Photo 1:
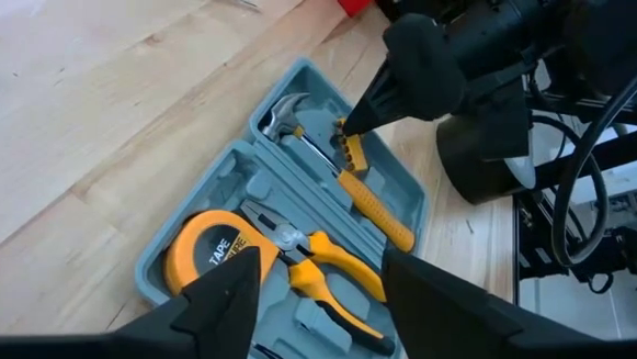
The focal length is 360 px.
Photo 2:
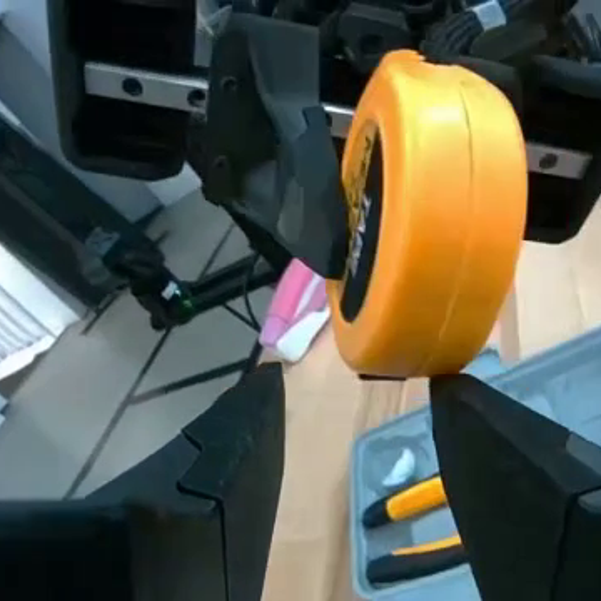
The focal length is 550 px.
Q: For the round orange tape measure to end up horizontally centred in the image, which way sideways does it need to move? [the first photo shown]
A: right
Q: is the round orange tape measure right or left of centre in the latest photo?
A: right
